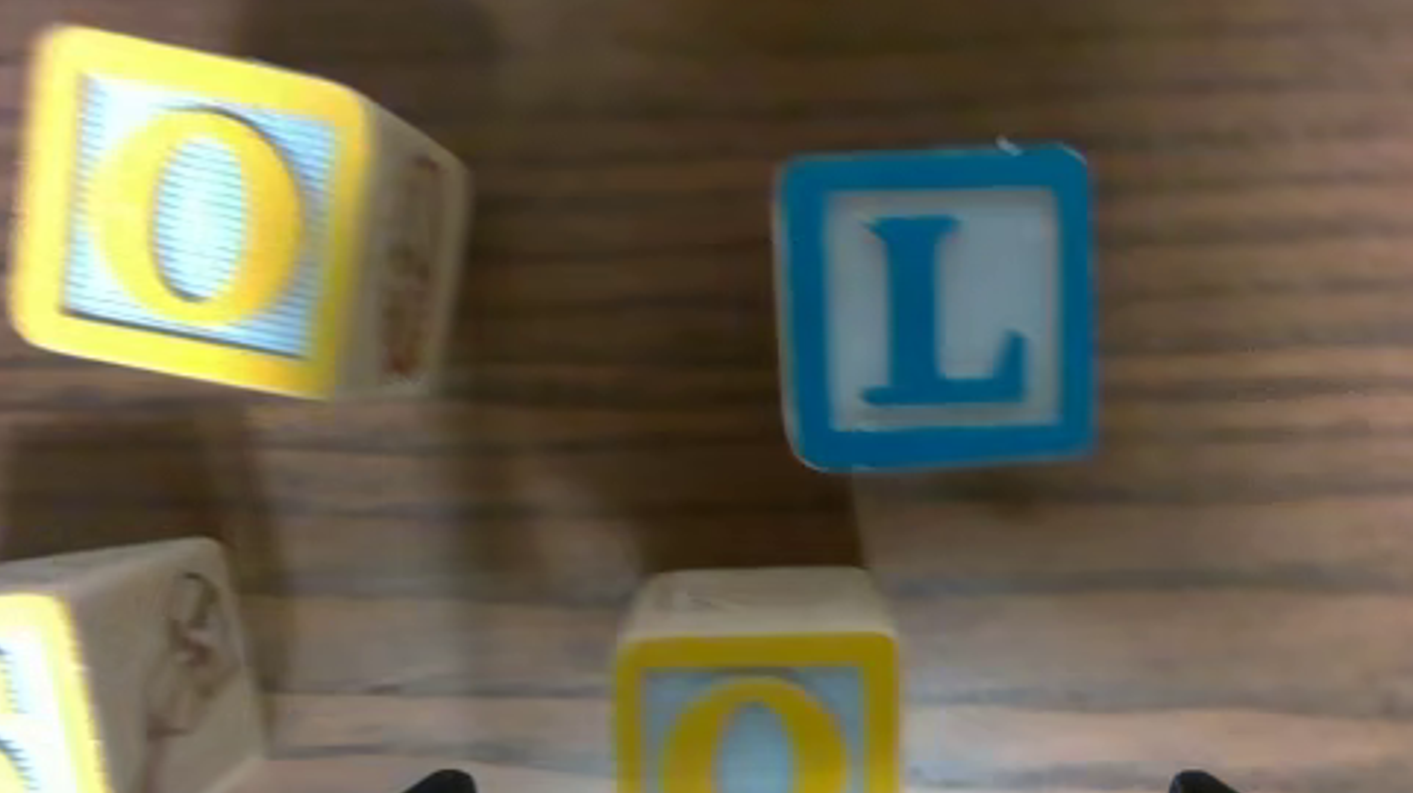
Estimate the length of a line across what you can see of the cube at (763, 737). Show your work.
True size ~ 2.8 cm
Endpoints: (618, 737), (897, 737)
Size in pixels = 897 - 618 = 279 px
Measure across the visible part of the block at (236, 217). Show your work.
True size ~ 2.9 cm
Endpoints: (206, 377), (266, 66)
Size in pixels = sqrt((266 - 206)**2 + (377 - 66)**2) = 317 px
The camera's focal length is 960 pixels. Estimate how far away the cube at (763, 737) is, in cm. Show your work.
Distance from the camera = focal length * true size / size in pixels = 960 * 2.8 / 279 = 9.6 cm
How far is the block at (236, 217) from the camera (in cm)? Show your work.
Distance from the camera = focal length * true size / size in pixels = 960 * 2.9 / 317 = 8.8 cm
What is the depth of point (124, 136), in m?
0.09
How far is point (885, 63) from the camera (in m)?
0.12
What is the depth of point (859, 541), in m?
0.13
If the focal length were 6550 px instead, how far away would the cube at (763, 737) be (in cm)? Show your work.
Distance from the camera = focal length * true size / size in pixels = 6550 * 2.8 / 279 = 65.7 cm
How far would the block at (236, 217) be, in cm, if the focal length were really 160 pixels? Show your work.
Distance from the camera = focal length * true size / size in pixels = 160 * 2.9 / 317 = 1.5 cm
